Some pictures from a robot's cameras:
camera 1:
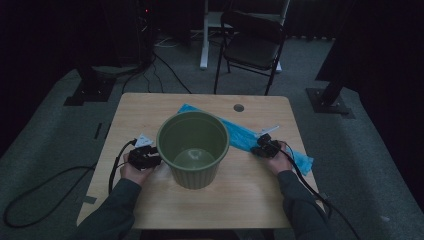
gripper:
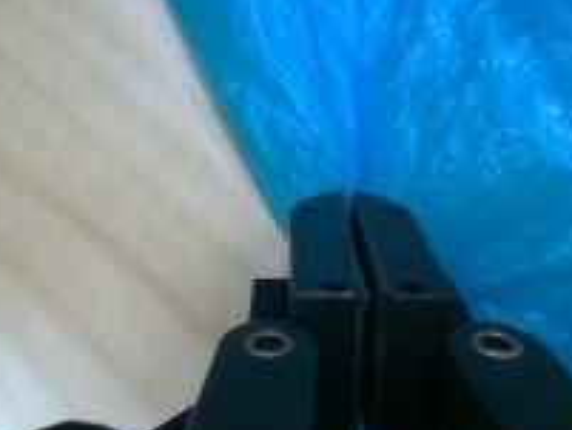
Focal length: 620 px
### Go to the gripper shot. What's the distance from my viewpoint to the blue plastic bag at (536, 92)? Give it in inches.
4.2 inches.

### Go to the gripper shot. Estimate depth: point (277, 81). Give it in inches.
4.3 inches.

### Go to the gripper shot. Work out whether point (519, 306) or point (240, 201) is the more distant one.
Point (240, 201).

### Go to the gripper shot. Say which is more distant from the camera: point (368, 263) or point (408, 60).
Point (408, 60).

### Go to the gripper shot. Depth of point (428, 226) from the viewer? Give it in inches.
4.0 inches.

